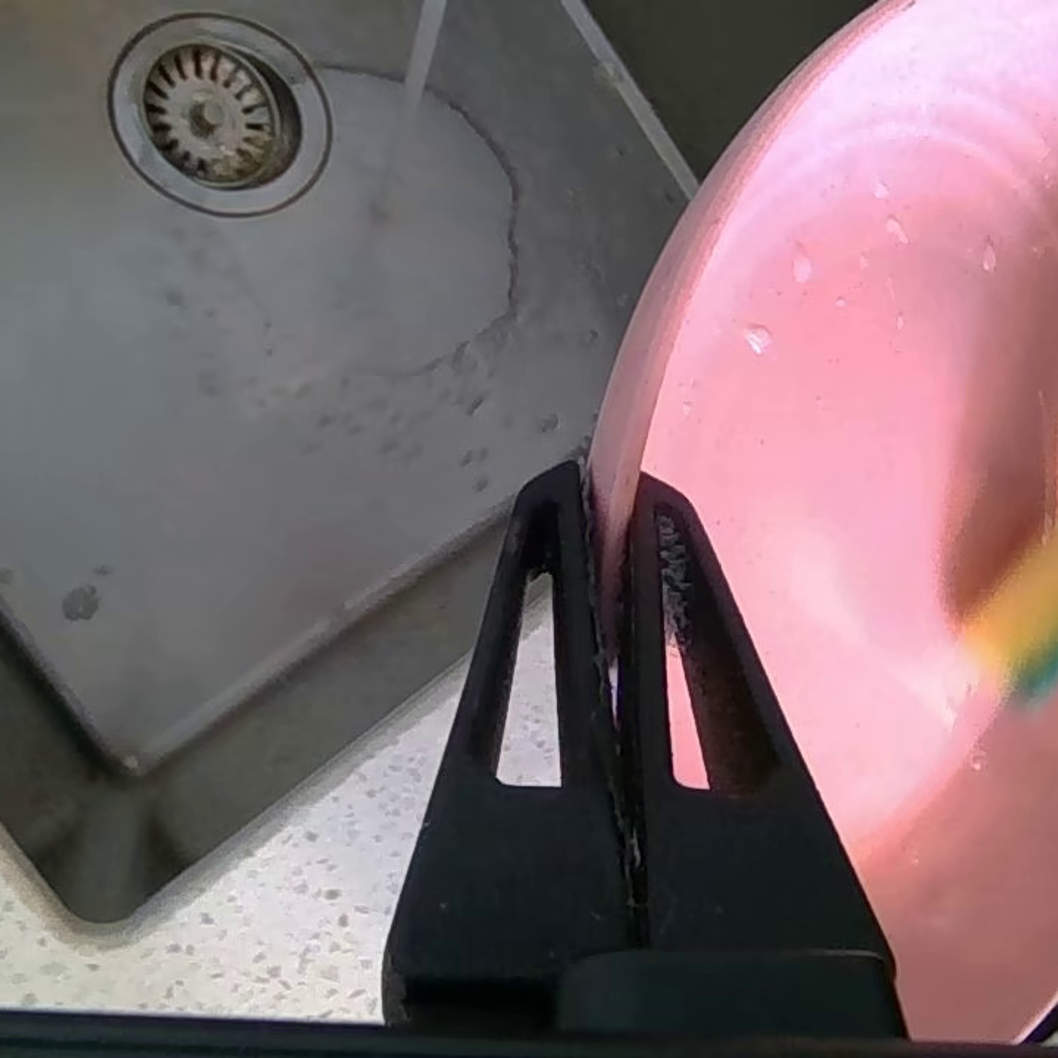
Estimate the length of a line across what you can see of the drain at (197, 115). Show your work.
True span ≈ 11.7 cm
Edges: (112, 115), (328, 115)
Span in the image = 328 - 112 = 216 px
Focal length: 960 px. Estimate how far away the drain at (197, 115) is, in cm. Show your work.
Distance = focal length * true span / span in the image = 960 * 11.7 / 216 = 52.0 cm
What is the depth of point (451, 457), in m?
0.544
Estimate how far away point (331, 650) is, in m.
0.490
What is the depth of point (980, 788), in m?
0.225
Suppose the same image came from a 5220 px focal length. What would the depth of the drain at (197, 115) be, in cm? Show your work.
Distance = focal length * true span / span in the image = 5220 * 11.7 / 216 = 282.7 cm
